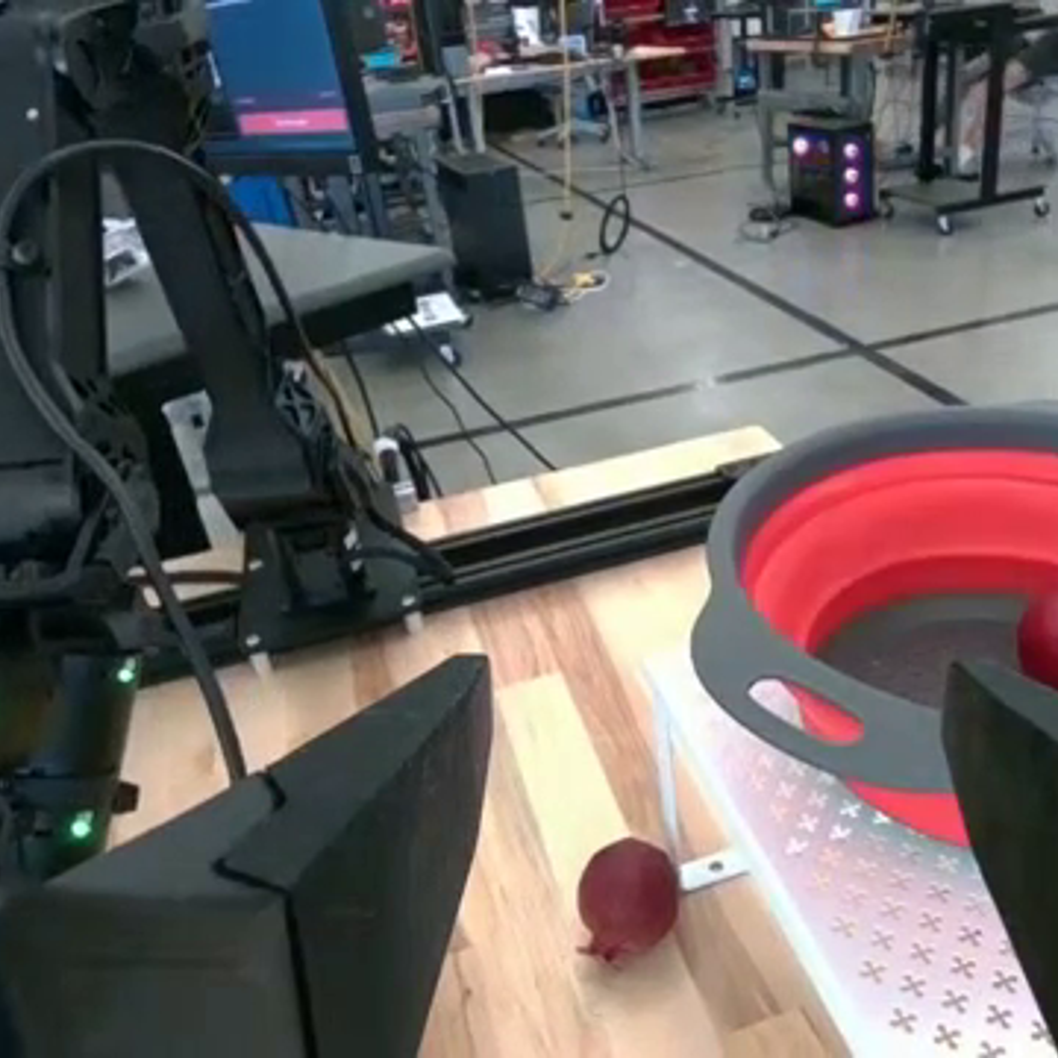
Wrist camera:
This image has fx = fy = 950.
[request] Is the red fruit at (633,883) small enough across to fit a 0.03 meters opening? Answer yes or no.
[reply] no
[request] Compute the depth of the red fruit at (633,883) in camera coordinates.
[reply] 0.425 meters
